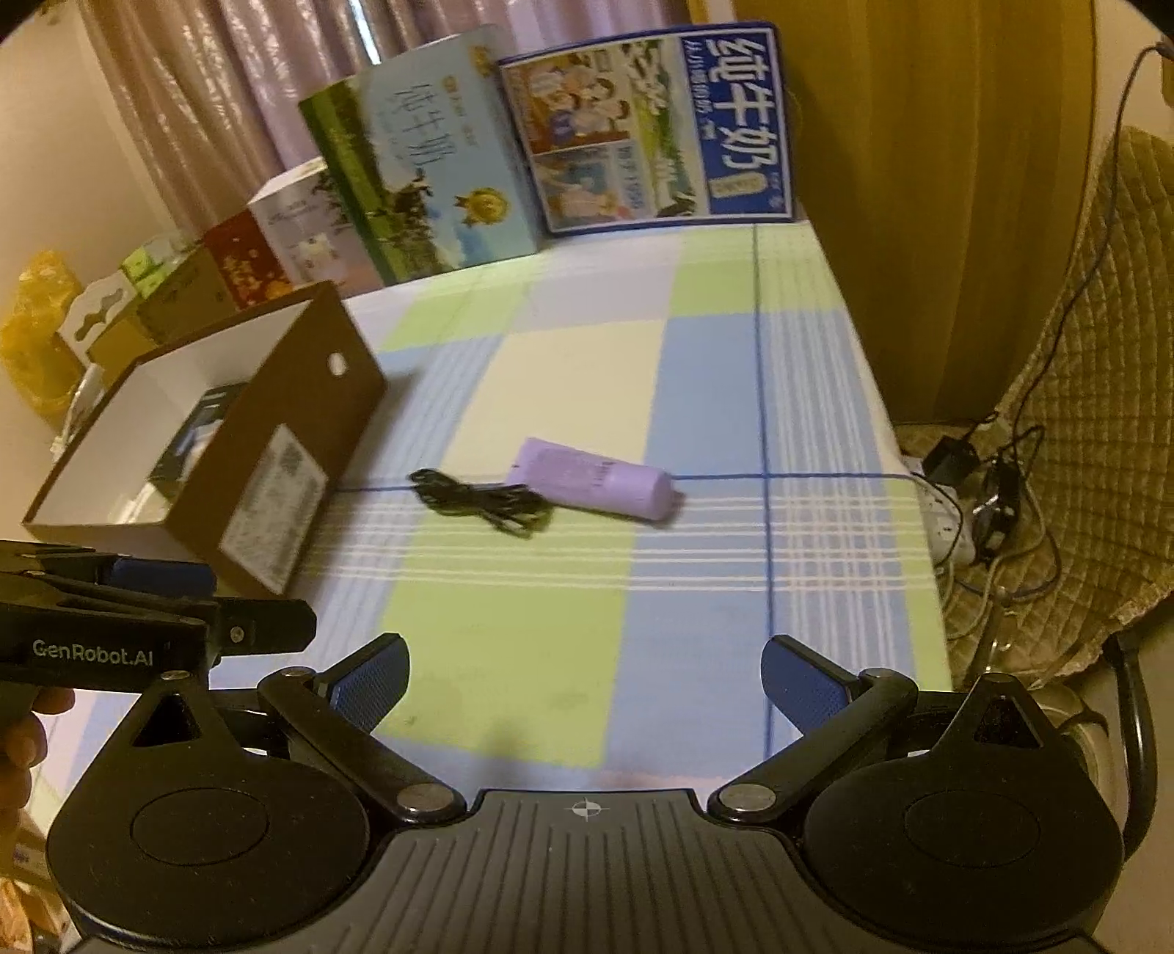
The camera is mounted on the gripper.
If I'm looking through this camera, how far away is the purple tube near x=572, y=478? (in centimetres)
roughly 32.1 centimetres

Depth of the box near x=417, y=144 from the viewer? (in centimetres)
roughly 45.6 centimetres

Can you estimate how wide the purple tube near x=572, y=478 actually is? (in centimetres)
roughly 3.2 centimetres

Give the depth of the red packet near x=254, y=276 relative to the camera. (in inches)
roughly 23.7 inches

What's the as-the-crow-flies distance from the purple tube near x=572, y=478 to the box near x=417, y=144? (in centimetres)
roughly 41.6 centimetres

